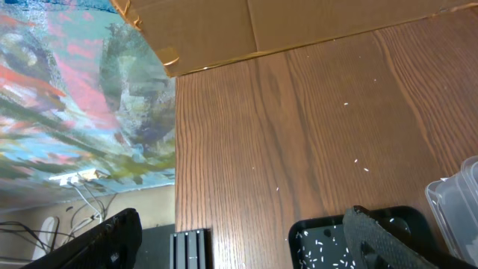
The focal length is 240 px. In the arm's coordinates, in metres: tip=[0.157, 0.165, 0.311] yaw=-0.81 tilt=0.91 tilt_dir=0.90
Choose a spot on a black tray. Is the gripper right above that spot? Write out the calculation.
Black tray: at (319, 249)
Spot straight below the gripper: (274, 243)
Offset right in the image: about 0.067 m
Offset up in the image: about -0.008 m
Image right, in the arm's axes = (cos(yaw), sin(yaw)) = (cos(-0.81), sin(-0.81)) = (0.689, -0.724)
Image up, in the arm's axes = (-sin(yaw), cos(yaw)) = (0.724, 0.689)
Move = offset right * image right + offset up * image up = 0.067 * (0.689, -0.724) + (-0.008) * (0.724, 0.689) = (0.040, -0.054) m
New position = tip + move = (0.157, 0.165) + (0.040, -0.054) = (0.197, 0.111) m
Distance to move = sqrt(0.040^2 + (-0.054)^2) = 0.067 m
Lined up (within 0.02 m)? 0.067 >= 0.02, so no
